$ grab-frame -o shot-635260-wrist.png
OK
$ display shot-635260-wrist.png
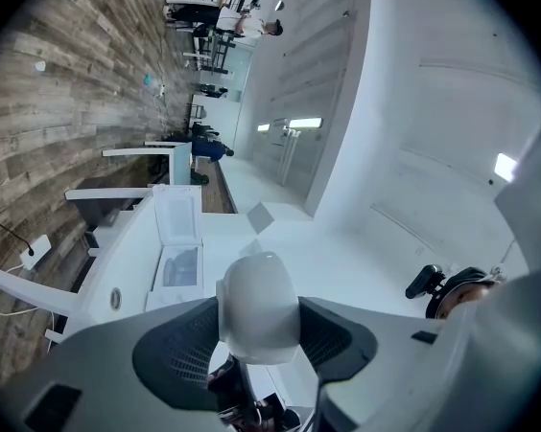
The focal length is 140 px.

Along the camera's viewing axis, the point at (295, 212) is one hundred fifty-two centimetres out.
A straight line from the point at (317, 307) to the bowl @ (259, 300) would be four centimetres long.
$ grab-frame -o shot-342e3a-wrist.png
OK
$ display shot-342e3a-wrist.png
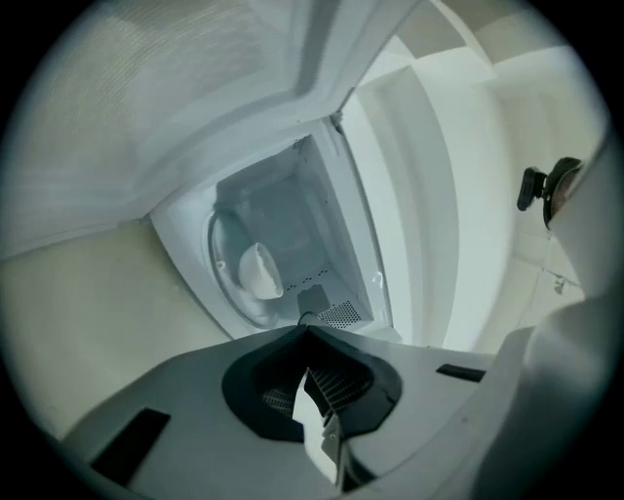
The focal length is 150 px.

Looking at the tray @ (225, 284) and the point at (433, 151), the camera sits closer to the tray @ (225, 284).
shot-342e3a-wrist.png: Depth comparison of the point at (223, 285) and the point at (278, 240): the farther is the point at (278, 240).
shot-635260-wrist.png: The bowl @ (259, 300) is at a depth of nine centimetres.
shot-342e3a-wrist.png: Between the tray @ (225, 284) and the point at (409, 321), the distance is one hundred one centimetres.
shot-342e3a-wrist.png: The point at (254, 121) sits eight centimetres from the camera.
